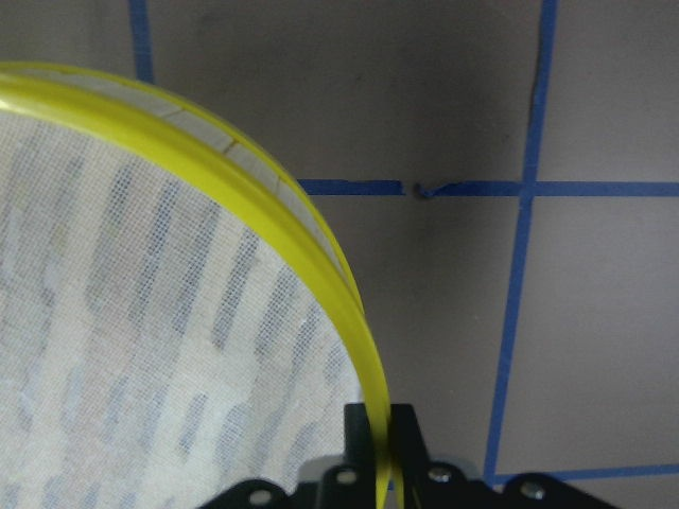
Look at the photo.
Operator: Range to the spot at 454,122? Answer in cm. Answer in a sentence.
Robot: Along the camera's viewing axis, the spot at 454,122 is 30.7 centimetres out.
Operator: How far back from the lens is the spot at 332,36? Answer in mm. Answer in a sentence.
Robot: In this image, the depth of the spot at 332,36 is roughly 286 millimetres.
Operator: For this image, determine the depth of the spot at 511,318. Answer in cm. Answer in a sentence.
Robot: From the viewpoint of this photo, the spot at 511,318 is 35.1 centimetres away.
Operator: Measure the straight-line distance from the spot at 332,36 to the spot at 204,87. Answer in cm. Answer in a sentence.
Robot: Measured in 3D, the distance from the spot at 332,36 to the spot at 204,87 is 8.1 centimetres.
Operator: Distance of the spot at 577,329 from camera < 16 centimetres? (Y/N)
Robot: N
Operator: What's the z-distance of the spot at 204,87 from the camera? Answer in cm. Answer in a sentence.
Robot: The depth of the spot at 204,87 is 28.8 centimetres.
